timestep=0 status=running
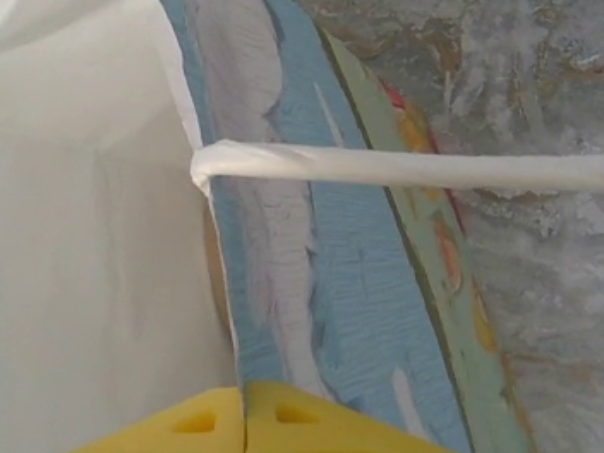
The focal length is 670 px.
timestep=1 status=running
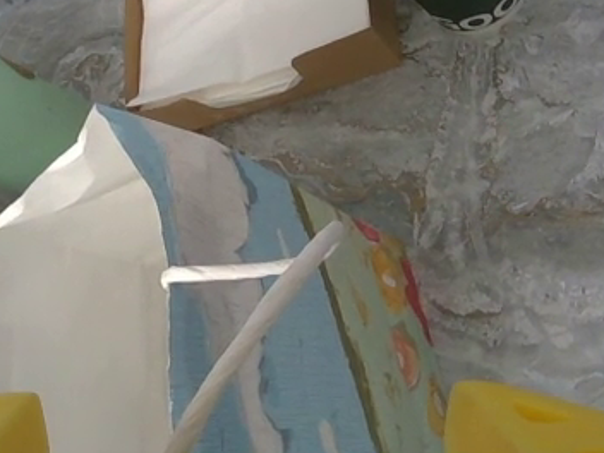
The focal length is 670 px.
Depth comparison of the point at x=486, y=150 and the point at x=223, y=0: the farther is the point at x=223, y=0.
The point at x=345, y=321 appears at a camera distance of 302 mm.
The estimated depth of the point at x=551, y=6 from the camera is 426 mm.
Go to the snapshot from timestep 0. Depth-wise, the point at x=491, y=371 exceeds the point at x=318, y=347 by 147 mm.
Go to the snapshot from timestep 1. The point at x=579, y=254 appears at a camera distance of 389 mm.
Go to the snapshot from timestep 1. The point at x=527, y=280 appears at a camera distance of 399 mm.
